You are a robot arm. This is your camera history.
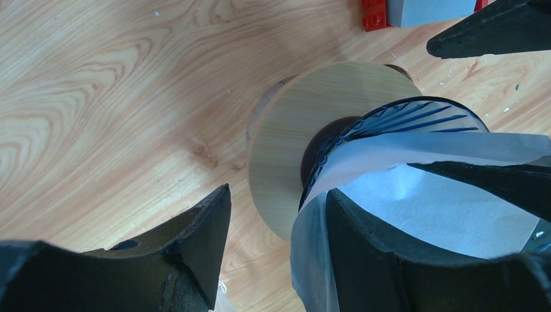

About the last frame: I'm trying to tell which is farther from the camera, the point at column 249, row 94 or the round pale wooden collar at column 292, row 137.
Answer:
the point at column 249, row 94
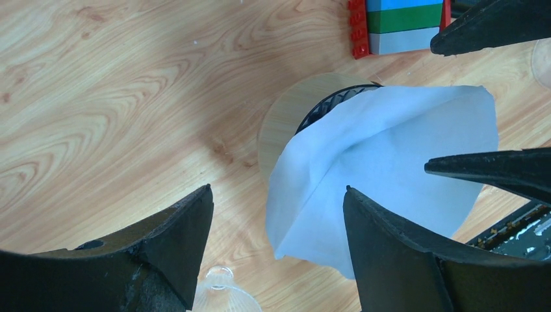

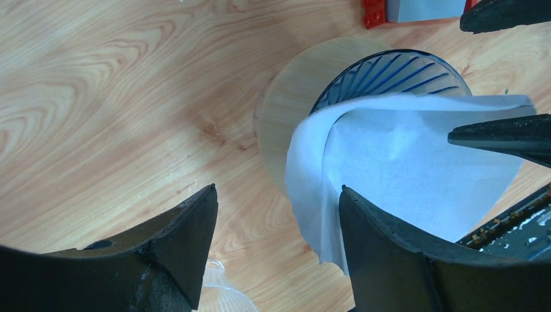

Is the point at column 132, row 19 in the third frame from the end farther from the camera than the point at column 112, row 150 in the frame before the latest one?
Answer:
no
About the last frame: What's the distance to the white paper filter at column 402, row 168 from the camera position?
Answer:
around 15.3 cm
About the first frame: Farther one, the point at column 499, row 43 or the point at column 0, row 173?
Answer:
the point at column 0, row 173
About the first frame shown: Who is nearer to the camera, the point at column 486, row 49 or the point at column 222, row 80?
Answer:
the point at column 486, row 49
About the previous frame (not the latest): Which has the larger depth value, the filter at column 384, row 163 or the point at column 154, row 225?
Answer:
the filter at column 384, row 163
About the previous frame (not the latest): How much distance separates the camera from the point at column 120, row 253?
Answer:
around 6.4 cm
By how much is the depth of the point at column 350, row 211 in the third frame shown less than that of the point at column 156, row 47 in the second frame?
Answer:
15.9 cm
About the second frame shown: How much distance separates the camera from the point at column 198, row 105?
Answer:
around 29.9 cm
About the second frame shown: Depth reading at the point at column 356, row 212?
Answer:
around 12.5 cm
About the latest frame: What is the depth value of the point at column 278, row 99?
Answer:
around 17.0 cm
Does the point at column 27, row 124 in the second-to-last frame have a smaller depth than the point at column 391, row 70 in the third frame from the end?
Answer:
no
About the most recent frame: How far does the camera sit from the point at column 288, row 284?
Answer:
around 33.3 cm
